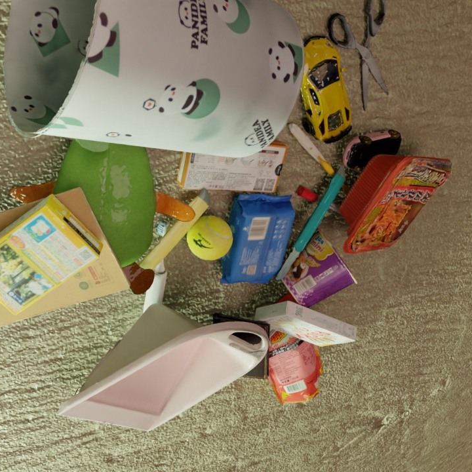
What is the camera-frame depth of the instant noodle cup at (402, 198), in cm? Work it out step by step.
Edges: (423, 156), (345, 252)
Physical size across the line of sight ≈ 19.8 cm
Size in pixels = √((423 - 345)² + (252 - 156)²) = 124 px
Focal length ≈ 600 px
Distance = focal length · physical size / size in pixels = 600 · 19.8 / 124 = 95.8 cm
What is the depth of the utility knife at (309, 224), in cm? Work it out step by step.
Edges: (344, 169), (279, 280)
Physical size across the line of sight ≈ 20.1 cm
Size in pixels = √((344 - 279)² + (280 - 169)²) = 129 px
Distance = focal length · physical size / size in pixels = 600 · 20.1 / 129 = 93.5 cm
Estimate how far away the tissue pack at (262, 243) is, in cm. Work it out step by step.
Edges: (266, 193), (249, 282)
Physical size across the line of sight ≈ 13.8 cm
Size in pixels = √((266 - 249)² + (282 - 193)²) = 91 px
Distance = focal length · physical size / size in pixels = 600 · 13.8 / 91 = 91.0 cm
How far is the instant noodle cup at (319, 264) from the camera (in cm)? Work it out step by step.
Edges: (315, 232), (350, 285)
Physical size across the line of sight ≈ 10.4 cm
Size in pixels = √((350 - 315)² + (285 - 232)²) = 64 px
Distance = focal length · physical size / size in pixels = 600 · 10.4 / 64 = 97.5 cm
